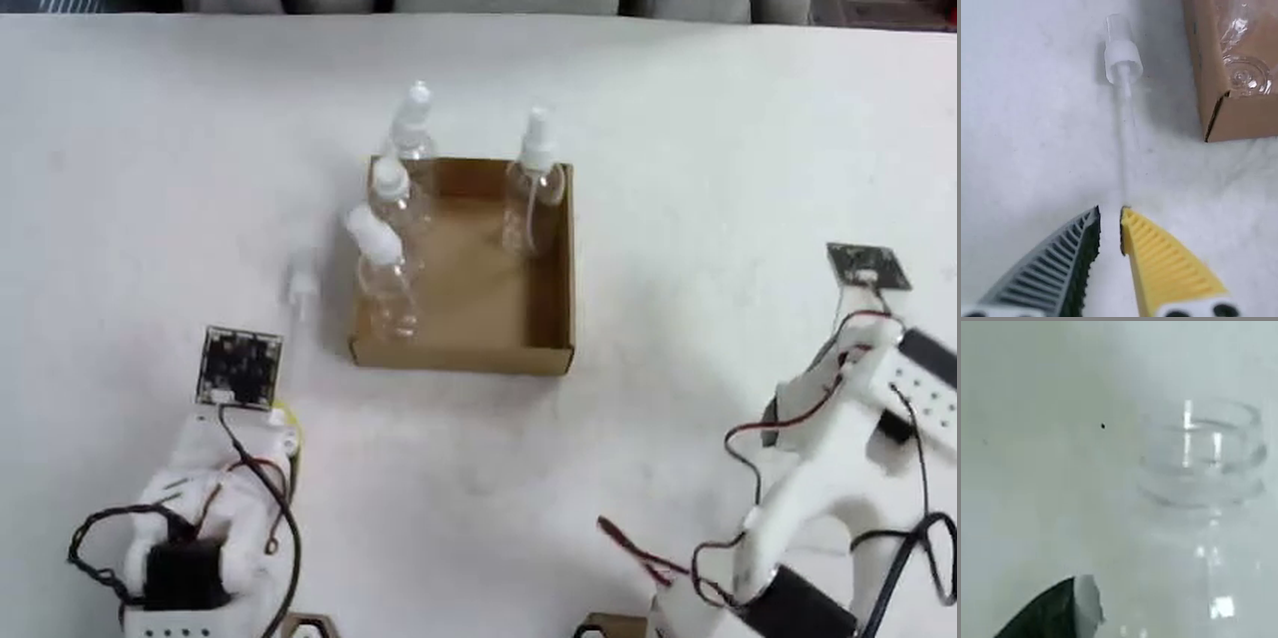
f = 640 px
Input: How far is the point at (x=1032, y=392) from the point at (x=1061, y=544)?
[A] 0.9 inches
[B] 1.7 inches
[C] 0.5 inches
[D] 0.3 inches
Output: B
Input: Estimate the distance that separates the point at (x=1135, y=462) and the point at (x=1144, y=336).
[A] 2.7 inches
[B] 1.3 inches
[C] 1.8 inches
Output: B
Input: Quick check: how far is the point at (x=1143, y=419) from the point at (x=1132, y=493)?
Output: 0.8 inches.
Input: Give me the range from the camera to the point at (x=1144, y=336).
[A] 6.3 inches
[B] 1.5 inches
[C] 3.1 inches
Output: A
Input: Please tell me the depth of the point at (x=1153, y=437) as seen from the camera.
[A] 6.6 inches
[B] 20.4 inches
[C] 11.6 inches
[D] 3.7 inches
Output: A
Input: What's the camera's distance to the point at (x=1135, y=462)?
[A] 6.7 inches
[B] 3.1 inches
Output: A
Input: How far does the point at (x=1143, y=419) lie from the point of view of this shot?
[A] 6.6 inches
[B] 29.6 inches
[C] 13.9 inches
Output: A
Input: Where along the depth axis is the point at (x=1132, y=493), counting from the camera?
[A] 1.7 inches
[B] 2.7 inches
[C] 4.3 inches
[D] 6.7 inches
Output: D
